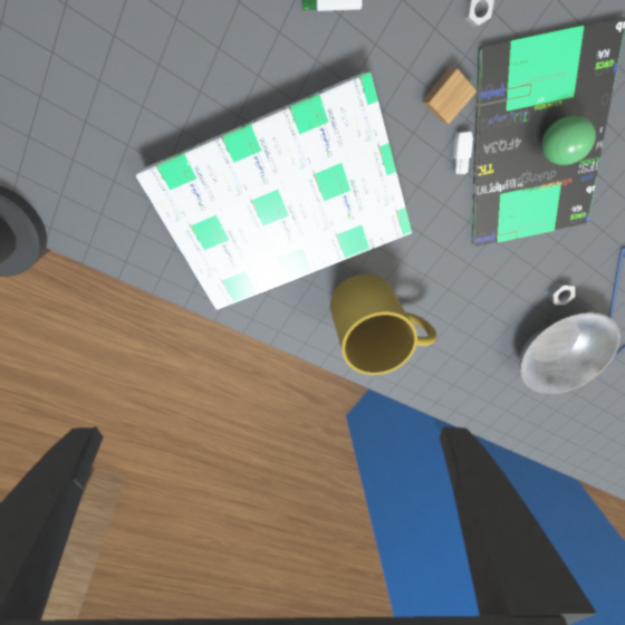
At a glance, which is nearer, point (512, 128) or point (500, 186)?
point (512, 128)

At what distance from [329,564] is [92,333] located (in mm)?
1909

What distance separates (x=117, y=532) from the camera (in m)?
1.999

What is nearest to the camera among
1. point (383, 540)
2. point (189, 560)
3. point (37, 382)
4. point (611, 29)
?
point (611, 29)

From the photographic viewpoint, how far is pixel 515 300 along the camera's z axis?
507mm

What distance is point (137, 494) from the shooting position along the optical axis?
187.0 cm

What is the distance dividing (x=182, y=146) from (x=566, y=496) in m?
1.624

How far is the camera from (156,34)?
0.331 meters

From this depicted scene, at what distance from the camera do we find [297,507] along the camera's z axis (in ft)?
6.714

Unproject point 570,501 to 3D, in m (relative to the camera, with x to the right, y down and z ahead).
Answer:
(0.881, 0.645, 1.369)

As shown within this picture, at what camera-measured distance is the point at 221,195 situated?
37.2cm

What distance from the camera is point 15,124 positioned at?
35.3 centimetres

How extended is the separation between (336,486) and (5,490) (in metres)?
1.490

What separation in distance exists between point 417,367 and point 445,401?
8.4 cm

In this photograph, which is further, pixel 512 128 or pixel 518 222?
pixel 518 222

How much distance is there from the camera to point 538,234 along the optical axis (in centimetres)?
46.3

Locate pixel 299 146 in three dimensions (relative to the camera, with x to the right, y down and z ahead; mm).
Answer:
(-11, -147, 357)
